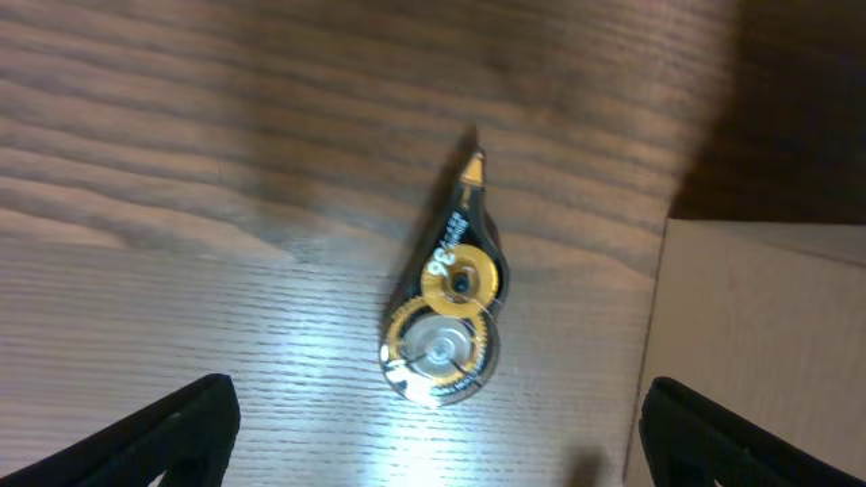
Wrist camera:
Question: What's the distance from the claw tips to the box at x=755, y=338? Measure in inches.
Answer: About 4.5 in.

